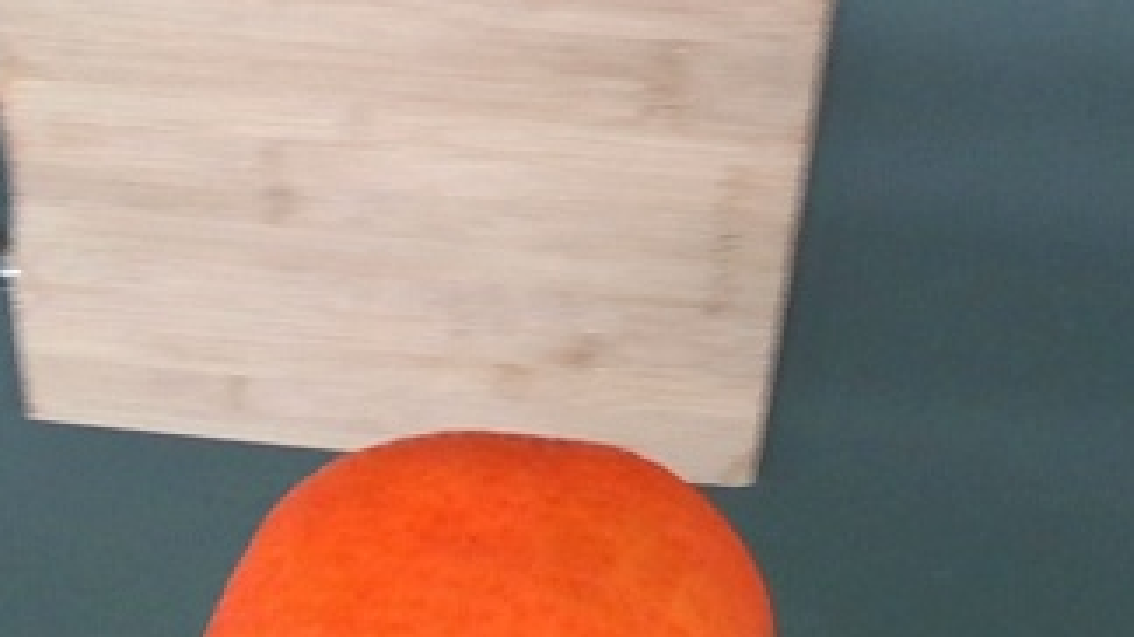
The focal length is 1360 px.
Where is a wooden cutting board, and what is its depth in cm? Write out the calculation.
Position in the image: (362, 180)
Opposite edges: (4, 151), (796, 219)
Apparent span = √((796 − 4)² + (219 − 151)²) = 795 px
Physical span ≈ 32.9 cm
Distance = focal length × physical span ÷ apparent span = 1360 × 32.9 ÷ 795 = 56.3 cm
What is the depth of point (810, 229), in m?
0.571
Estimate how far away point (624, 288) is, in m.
0.573
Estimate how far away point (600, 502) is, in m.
0.149
